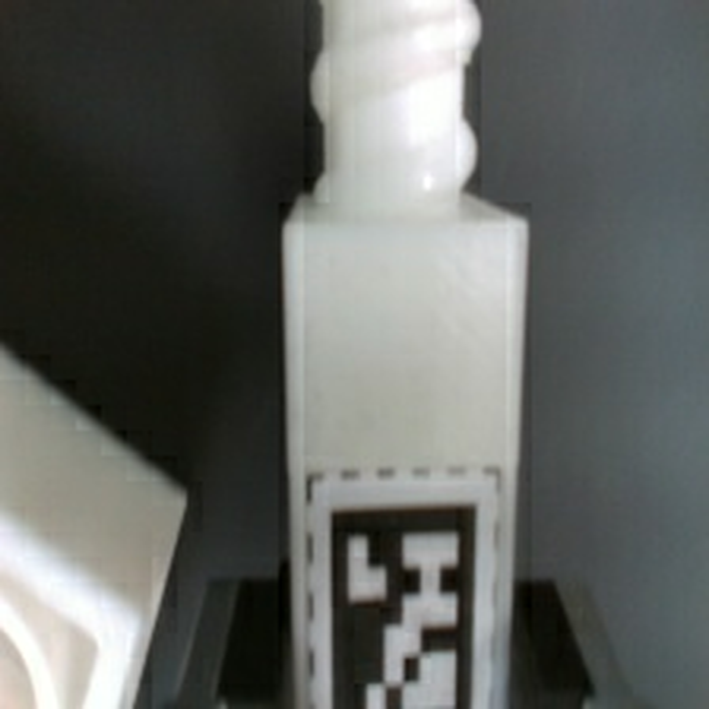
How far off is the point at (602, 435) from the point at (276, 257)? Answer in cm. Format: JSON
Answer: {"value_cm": 9.3}
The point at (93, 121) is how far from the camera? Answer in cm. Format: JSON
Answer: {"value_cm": 11.9}
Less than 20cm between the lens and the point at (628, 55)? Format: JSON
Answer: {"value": true}
